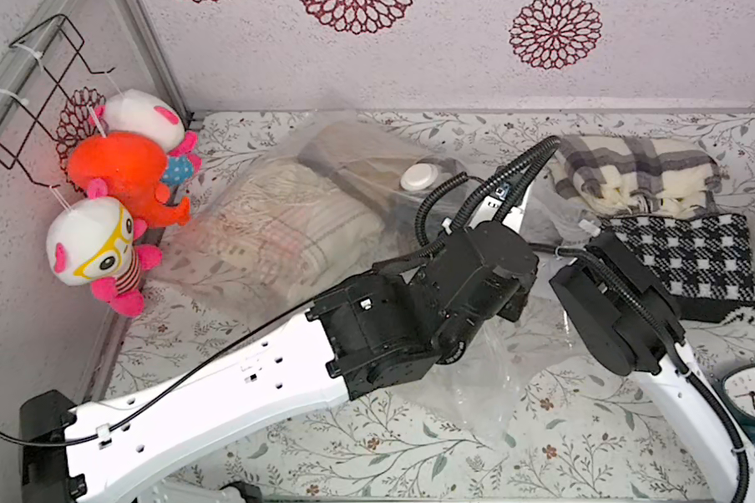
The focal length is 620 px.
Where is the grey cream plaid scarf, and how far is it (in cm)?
(655, 176), 106.7 cm
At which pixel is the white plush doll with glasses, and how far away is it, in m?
(89, 241), 0.811 m
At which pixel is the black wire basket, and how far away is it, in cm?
(42, 76), 80.6 cm
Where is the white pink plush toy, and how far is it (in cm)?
(130, 111), 96.1 cm
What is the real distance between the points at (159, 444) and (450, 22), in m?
0.867
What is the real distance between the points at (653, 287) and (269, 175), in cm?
63.7
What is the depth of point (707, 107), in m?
1.275
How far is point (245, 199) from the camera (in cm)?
100.5
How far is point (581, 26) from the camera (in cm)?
113.9
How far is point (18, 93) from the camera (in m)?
0.761
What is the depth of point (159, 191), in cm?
99.7
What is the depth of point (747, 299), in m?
0.918
